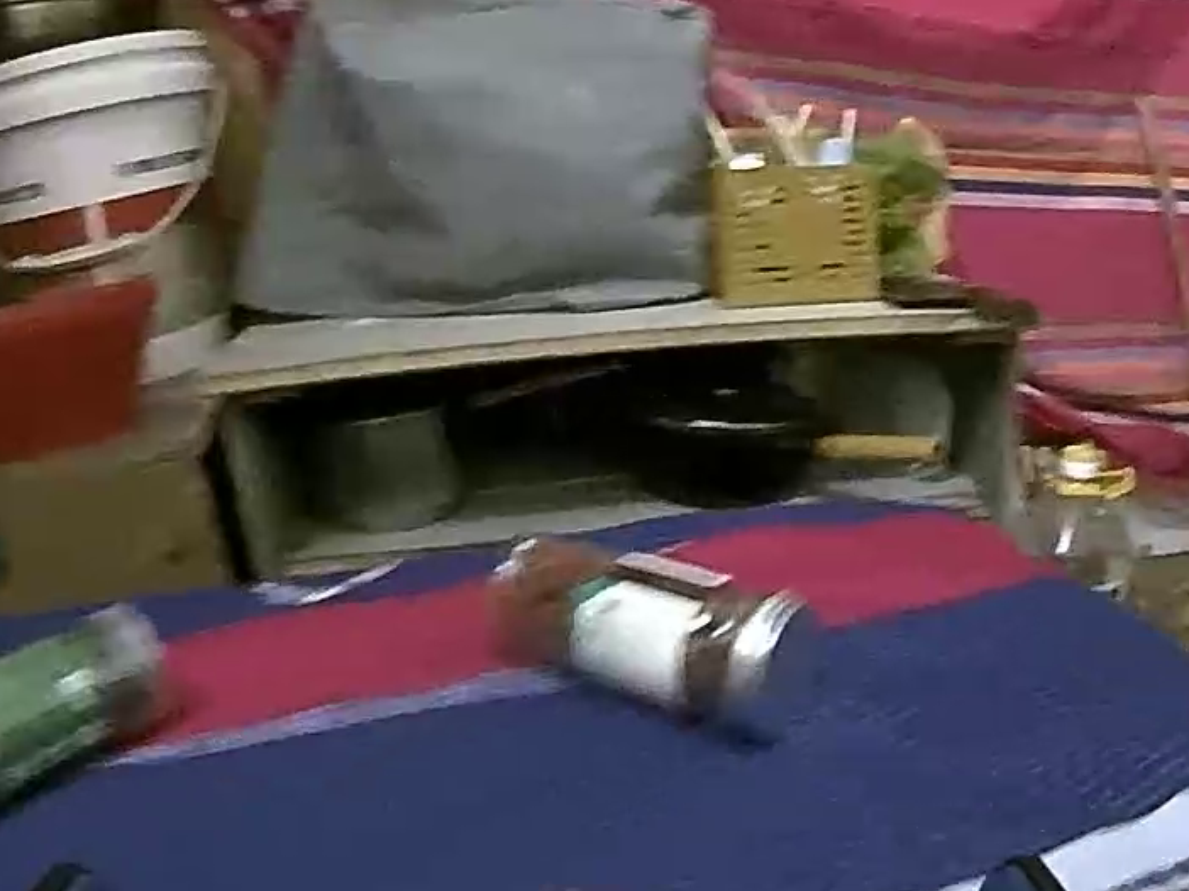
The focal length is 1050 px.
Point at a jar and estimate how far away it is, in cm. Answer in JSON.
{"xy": [666, 629], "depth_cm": 41.2}
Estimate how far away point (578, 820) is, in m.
0.375
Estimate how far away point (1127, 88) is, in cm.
121.2
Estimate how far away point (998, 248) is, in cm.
128.2
